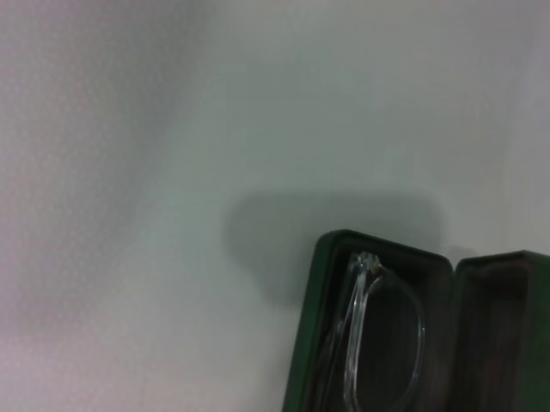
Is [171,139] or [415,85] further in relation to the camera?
[415,85]

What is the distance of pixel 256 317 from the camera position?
21.4 cm

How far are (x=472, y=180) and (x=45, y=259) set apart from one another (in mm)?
200

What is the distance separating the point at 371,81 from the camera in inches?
9.77

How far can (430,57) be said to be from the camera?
0.263 meters

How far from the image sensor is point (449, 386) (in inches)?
8.73

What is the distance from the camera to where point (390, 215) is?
24.5cm

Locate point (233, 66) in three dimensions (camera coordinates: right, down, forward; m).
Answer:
(-0.020, -0.060, 0.222)

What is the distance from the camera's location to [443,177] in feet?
0.850

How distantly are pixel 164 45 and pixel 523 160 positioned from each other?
7.64 inches

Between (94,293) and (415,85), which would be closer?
(94,293)

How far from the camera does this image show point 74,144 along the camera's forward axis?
19.3 cm

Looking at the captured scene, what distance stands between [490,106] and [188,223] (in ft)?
0.567

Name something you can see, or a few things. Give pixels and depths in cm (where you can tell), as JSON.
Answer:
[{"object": "clear glasses", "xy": [378, 344]}, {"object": "case", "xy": [309, 344], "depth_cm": 21.2}]

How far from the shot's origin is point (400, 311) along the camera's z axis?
227 millimetres

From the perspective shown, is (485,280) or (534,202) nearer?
(485,280)

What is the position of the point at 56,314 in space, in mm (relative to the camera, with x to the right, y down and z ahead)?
(-79, 38, 185)

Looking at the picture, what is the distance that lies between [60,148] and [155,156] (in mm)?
34
